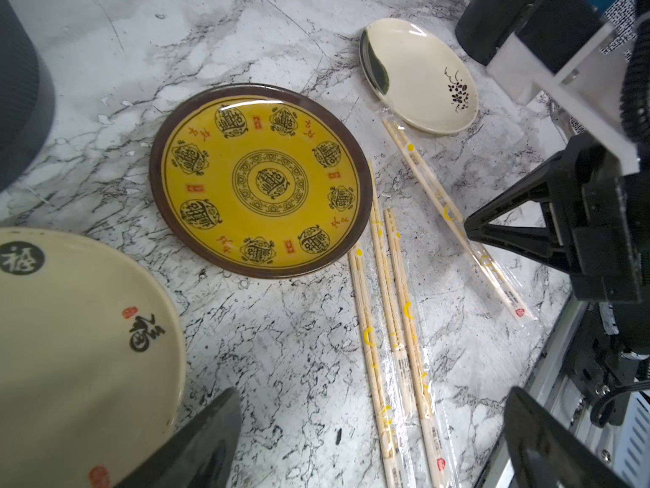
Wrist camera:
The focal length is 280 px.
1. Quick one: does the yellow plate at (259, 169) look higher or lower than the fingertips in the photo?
higher
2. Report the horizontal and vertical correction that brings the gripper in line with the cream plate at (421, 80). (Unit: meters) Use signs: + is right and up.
0.061, 0.096
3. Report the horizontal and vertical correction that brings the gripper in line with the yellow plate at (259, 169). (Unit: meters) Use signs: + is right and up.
-0.080, 0.039
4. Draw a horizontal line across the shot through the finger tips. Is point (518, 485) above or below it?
below
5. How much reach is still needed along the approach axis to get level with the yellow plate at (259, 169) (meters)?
0.146
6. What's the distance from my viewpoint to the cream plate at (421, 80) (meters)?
0.318
